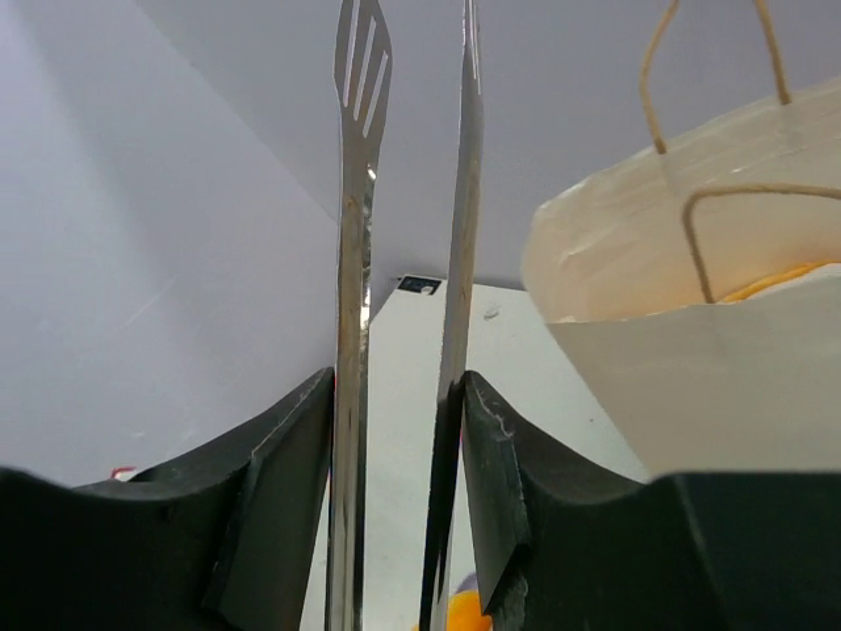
Operator: Robot self-check: advance 5 cm in gripper direction; still short of the bag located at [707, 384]?
Robot: Yes
Operator: I need to center on the bag. Shift left or right?
Robot: Right
